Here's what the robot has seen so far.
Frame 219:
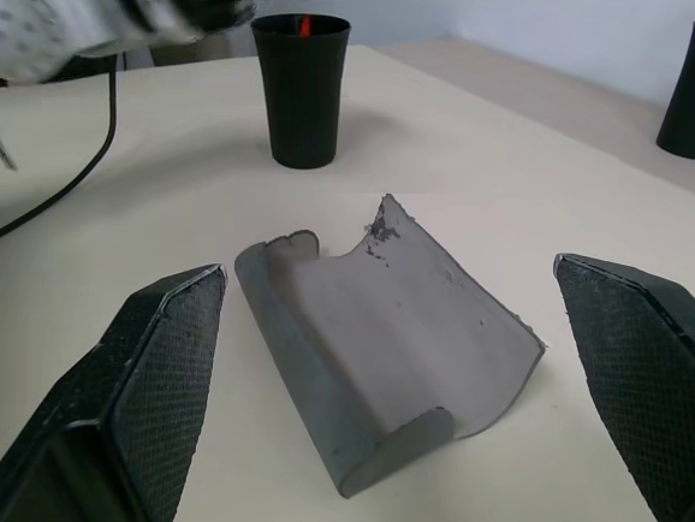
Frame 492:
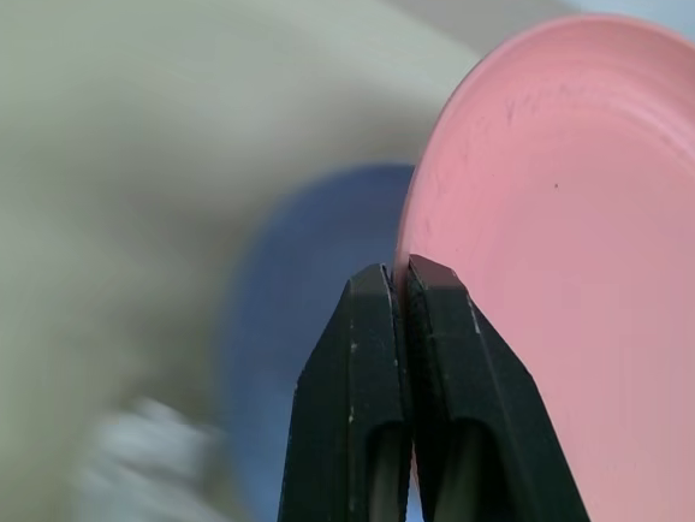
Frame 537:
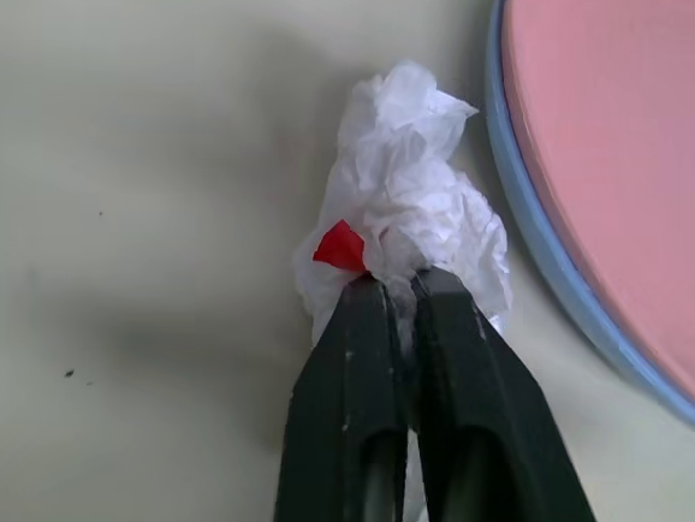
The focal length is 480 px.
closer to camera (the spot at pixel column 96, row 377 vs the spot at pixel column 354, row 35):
The spot at pixel column 96, row 377
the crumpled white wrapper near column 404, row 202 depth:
9.1 cm
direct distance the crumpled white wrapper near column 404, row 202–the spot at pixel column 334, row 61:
6.9 cm
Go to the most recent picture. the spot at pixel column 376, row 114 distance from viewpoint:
9.9 cm
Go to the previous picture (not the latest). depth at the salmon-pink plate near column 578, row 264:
14.9 cm
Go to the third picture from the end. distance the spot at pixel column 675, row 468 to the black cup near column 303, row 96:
35.6 cm
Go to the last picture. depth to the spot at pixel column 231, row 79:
12.7 cm
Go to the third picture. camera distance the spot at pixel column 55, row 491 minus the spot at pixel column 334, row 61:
-4.9 cm
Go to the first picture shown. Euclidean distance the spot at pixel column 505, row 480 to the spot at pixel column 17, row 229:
34.9 cm
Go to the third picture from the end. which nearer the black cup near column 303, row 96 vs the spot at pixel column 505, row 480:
The spot at pixel column 505, row 480
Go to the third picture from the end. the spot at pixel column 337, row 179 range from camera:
40.4 cm
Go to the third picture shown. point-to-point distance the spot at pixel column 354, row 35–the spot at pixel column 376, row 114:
5.9 cm
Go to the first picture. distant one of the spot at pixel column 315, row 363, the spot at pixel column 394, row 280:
The spot at pixel column 394, row 280
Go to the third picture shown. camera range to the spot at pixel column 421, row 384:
7.0 cm
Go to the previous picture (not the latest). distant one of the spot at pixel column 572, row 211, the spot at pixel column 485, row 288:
The spot at pixel column 572, row 211
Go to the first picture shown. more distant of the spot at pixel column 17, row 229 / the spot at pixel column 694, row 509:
The spot at pixel column 17, row 229
